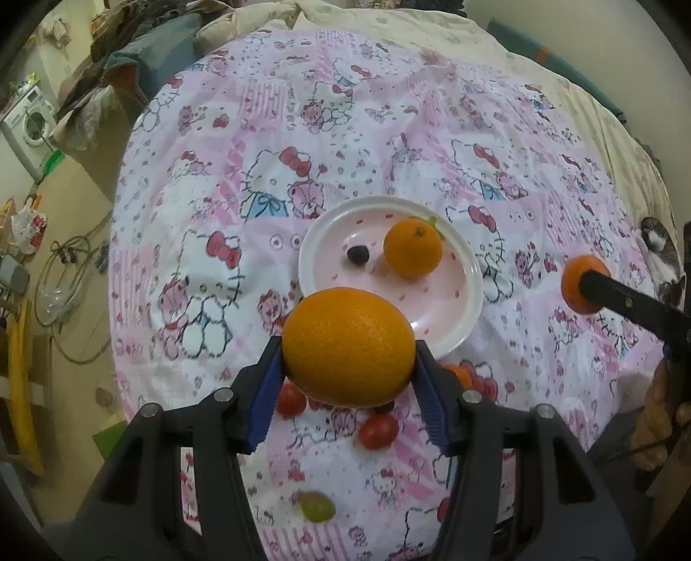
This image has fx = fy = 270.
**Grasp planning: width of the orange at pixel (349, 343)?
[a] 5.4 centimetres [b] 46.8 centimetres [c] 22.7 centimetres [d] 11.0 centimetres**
[a] 5.4 centimetres

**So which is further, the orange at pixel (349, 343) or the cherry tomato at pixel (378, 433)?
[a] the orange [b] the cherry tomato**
[b] the cherry tomato

